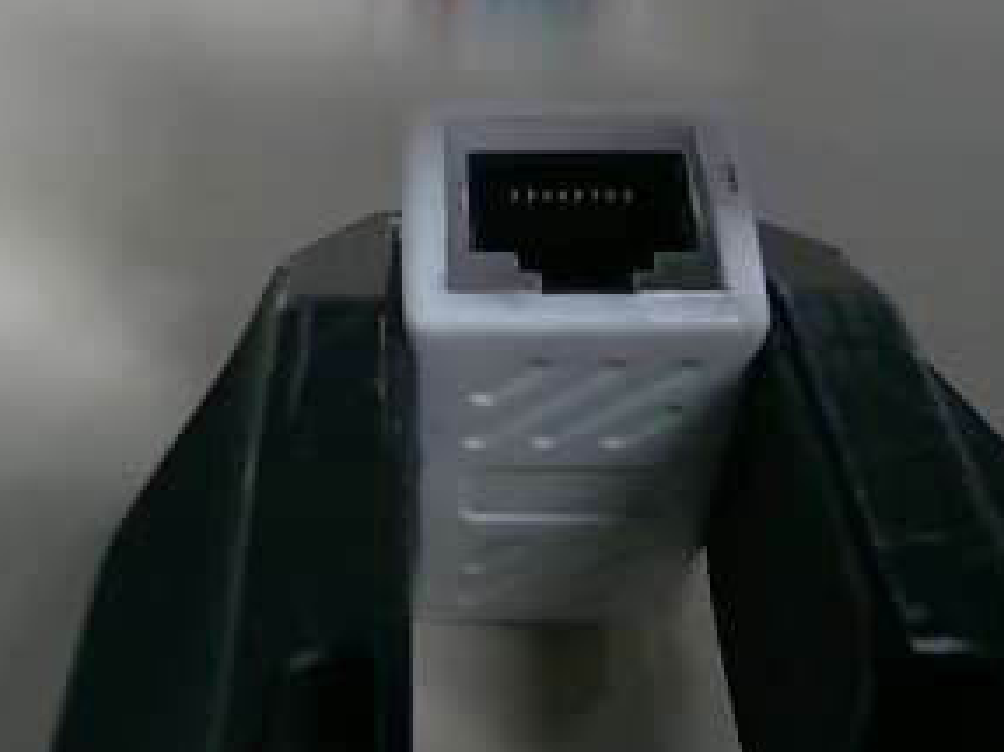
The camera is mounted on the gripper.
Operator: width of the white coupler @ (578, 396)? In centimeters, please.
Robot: 1.9 cm
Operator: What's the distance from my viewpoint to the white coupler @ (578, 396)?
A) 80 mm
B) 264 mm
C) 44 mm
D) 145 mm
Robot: A)
